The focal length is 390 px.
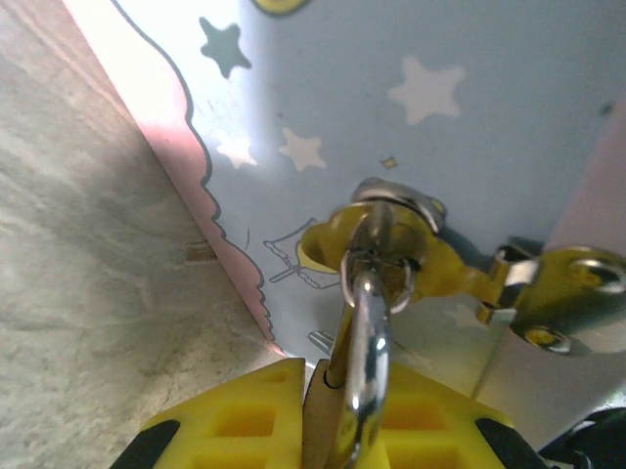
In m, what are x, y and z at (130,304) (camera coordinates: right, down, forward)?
(-0.034, 0.013, 0.069)

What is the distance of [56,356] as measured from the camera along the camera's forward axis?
0.194ft

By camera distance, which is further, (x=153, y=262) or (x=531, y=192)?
(x=153, y=262)

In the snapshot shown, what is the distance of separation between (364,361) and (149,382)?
0.170 ft

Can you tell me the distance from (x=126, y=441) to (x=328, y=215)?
0.063 metres

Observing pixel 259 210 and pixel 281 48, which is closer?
pixel 281 48

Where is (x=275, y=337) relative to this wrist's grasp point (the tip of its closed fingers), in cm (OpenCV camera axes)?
(-1.4, -0.5, 1.9)

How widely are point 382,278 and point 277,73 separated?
31 millimetres

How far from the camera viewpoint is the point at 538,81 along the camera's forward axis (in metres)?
0.035

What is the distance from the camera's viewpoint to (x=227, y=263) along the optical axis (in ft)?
0.289

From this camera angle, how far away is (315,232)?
0.064 meters

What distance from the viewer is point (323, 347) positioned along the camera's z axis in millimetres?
99

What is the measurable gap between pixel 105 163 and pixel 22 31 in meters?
0.019

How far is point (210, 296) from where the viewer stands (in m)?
0.090

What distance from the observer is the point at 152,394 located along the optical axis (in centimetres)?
8.1

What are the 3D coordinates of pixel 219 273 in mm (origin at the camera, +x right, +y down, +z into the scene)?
(-23, 9, 90)

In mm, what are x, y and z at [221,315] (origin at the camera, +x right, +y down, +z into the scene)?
(-24, 20, 95)

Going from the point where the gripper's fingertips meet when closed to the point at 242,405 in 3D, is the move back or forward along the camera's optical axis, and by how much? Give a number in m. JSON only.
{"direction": "back", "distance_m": 0.023}

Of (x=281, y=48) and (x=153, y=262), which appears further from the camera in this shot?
(x=153, y=262)

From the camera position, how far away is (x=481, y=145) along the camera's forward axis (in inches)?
1.63

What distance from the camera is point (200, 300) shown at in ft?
0.285

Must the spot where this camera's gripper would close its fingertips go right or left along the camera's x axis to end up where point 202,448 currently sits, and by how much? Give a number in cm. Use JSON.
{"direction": "left", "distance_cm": 1.9}

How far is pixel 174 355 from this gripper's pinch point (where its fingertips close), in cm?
3.5

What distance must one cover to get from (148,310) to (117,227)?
19 mm
